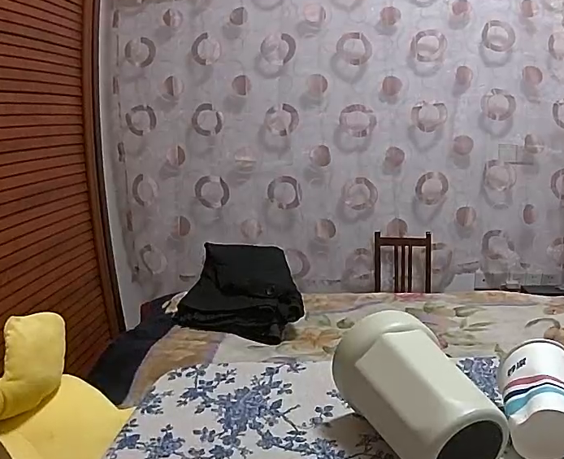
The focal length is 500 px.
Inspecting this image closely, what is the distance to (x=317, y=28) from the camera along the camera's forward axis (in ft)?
6.694

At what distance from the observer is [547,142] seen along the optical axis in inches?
77.03

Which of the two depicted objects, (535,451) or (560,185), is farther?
(560,185)

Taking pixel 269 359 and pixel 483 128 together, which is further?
pixel 483 128

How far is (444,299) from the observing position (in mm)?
1437

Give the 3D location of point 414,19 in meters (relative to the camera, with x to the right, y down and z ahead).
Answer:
(0.518, -0.928, 1.977)

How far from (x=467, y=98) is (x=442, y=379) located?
195.3 centimetres

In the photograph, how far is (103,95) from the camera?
2.182m

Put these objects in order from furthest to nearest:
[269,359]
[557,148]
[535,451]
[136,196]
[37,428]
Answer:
[136,196] → [557,148] → [269,359] → [37,428] → [535,451]

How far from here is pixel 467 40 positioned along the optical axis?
1958 mm

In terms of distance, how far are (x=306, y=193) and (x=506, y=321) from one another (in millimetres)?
1124

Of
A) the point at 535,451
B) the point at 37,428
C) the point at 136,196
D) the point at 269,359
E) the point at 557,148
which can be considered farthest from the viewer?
the point at 136,196

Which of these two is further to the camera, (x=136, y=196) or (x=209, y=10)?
(x=136, y=196)

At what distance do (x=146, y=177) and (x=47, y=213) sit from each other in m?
1.204

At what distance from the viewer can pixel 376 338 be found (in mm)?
352

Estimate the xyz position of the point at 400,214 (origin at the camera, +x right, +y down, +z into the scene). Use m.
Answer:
(0.505, -0.071, 2.123)

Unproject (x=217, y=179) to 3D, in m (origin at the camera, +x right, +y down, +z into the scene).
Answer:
(-0.286, -0.225, 2.191)

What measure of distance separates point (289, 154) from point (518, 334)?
1.285m

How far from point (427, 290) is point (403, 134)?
27.45 inches

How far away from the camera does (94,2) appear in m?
1.188

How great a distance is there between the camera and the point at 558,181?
197.1 cm

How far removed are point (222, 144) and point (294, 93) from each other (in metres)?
0.373

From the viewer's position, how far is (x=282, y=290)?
1274mm
